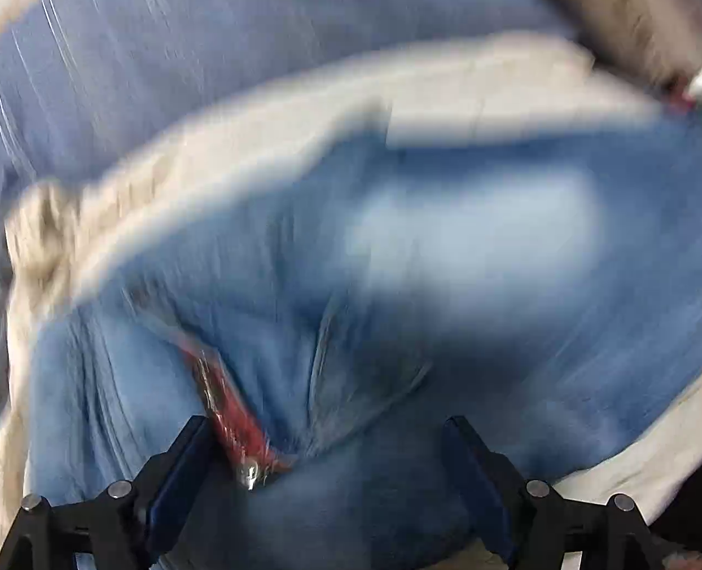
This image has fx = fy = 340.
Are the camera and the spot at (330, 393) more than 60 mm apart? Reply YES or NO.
YES.
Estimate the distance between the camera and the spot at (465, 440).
Around 88 mm.
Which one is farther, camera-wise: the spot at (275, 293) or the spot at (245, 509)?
The spot at (275, 293).
